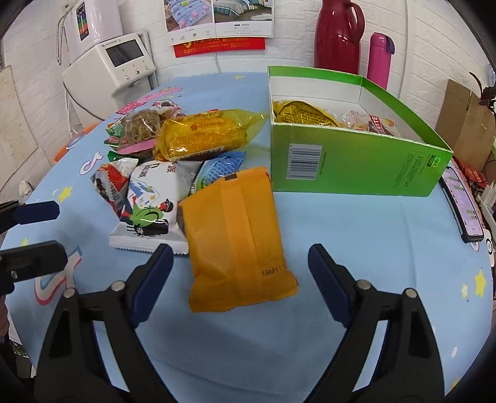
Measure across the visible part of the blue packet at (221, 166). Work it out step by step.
True size ≈ 4.9 cm
Endpoints: (194, 180), (245, 155)
Apparent size = √((245 - 194)² + (180 - 155)²) = 57 px
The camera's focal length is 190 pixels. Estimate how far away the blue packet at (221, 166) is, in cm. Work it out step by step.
Depth = focal length × true size / apparent size = 190 × 4.9 / 57 = 16.3 cm
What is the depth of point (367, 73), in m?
0.348
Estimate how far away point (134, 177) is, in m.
0.158
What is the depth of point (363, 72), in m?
0.419
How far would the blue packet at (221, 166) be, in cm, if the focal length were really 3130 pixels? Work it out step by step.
Depth = focal length × true size / apparent size = 3130 × 4.9 / 57 = 269.1 cm
